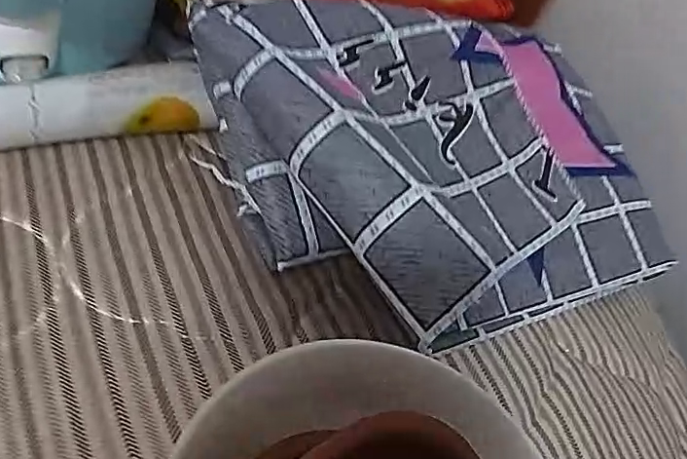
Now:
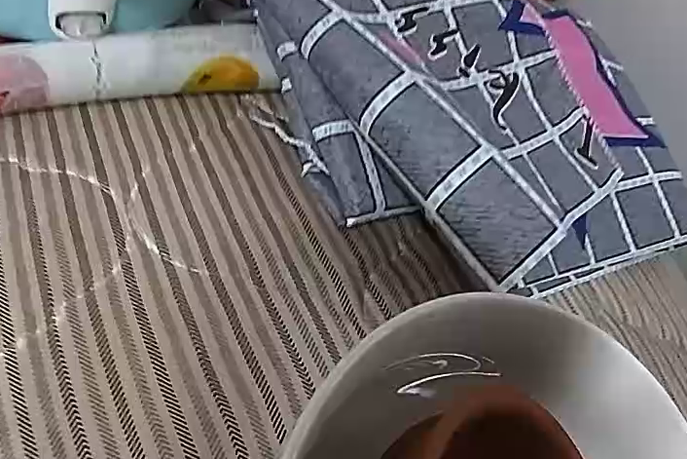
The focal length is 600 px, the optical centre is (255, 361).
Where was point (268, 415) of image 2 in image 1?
out of view
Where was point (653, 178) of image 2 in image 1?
[619, 209]
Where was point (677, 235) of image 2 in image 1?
[645, 267]
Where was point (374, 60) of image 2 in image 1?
[304, 100]
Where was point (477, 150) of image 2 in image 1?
[406, 191]
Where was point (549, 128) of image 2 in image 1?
[504, 160]
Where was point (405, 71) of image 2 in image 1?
[335, 110]
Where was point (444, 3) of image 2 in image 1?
[391, 34]
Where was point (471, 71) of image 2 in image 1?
[419, 104]
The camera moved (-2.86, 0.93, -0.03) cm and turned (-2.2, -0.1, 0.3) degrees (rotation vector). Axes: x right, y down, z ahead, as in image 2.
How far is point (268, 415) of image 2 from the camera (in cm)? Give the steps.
Same point in image 1: out of view, so can't triangulate
Estimated depth ≈ 20.0 cm
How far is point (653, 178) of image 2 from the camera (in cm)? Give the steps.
Same point in image 1: (619, 209)
Lens distortion: too large to triangulate
Estimated depth ≈ 30.0 cm
